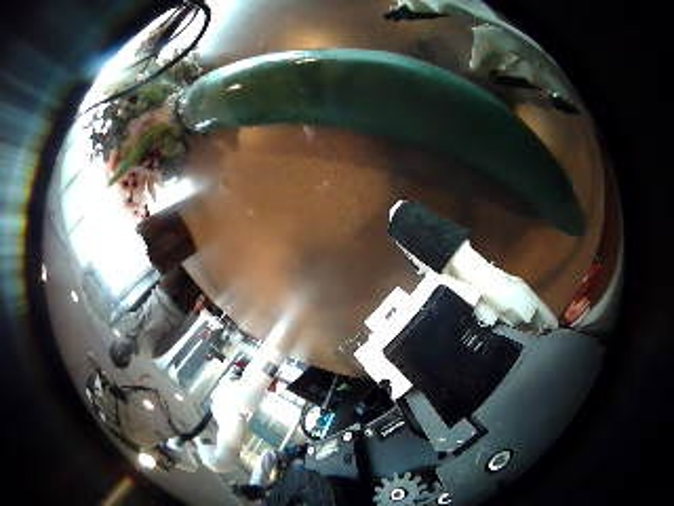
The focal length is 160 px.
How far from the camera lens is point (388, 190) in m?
0.08

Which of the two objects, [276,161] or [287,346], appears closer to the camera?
[276,161]

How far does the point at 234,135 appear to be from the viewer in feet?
0.30

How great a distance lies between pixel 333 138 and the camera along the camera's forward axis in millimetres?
74

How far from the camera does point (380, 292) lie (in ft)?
0.40

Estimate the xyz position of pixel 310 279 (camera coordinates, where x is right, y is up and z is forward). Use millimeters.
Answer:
(-20, -28, 149)

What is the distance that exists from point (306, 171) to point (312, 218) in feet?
0.10

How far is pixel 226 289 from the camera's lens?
293mm

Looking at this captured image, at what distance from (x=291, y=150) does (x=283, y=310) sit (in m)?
0.21

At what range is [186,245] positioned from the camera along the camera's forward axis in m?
0.24

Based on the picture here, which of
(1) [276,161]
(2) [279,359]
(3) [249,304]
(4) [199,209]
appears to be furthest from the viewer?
(2) [279,359]

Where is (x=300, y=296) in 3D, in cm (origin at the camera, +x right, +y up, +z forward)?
(-3.6, -5.3, 17.6)

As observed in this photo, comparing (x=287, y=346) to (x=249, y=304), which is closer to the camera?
(x=249, y=304)

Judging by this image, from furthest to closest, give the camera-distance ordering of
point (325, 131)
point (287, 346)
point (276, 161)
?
point (287, 346) > point (276, 161) > point (325, 131)

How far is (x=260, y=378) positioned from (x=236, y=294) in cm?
32.6

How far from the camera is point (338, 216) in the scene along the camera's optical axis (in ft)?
0.33

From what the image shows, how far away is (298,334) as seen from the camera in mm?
256

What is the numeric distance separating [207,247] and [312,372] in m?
0.59

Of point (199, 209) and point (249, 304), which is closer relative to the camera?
point (199, 209)

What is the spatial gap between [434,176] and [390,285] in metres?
0.08

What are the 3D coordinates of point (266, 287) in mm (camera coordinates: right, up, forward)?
(-87, -51, 200)

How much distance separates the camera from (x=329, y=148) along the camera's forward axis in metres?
0.08

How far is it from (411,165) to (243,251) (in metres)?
0.18
